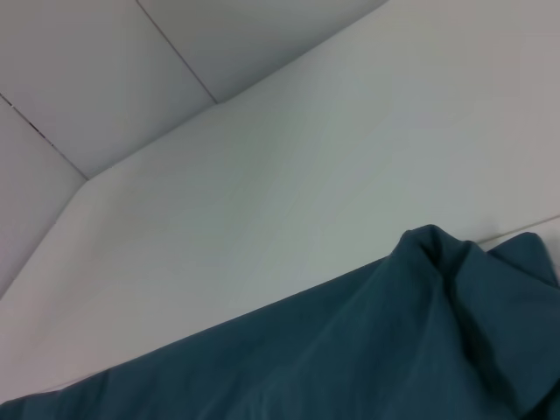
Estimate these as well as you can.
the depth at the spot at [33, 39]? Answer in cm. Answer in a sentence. The camera sees the spot at [33, 39] at a depth of 100.1 centimeters.
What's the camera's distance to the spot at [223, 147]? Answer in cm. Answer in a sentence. Relative to the camera, the spot at [223, 147] sits at a depth of 81.6 centimeters.
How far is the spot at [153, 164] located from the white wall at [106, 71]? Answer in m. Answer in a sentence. A string stretched from the spot at [153, 164] to the white wall at [106, 71] would measure 0.202 meters.
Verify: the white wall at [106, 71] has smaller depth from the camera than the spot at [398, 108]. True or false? false
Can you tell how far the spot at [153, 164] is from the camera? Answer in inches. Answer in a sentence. The distance between the lens and the spot at [153, 164] is 39.1 inches.
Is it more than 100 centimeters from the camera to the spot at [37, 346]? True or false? false
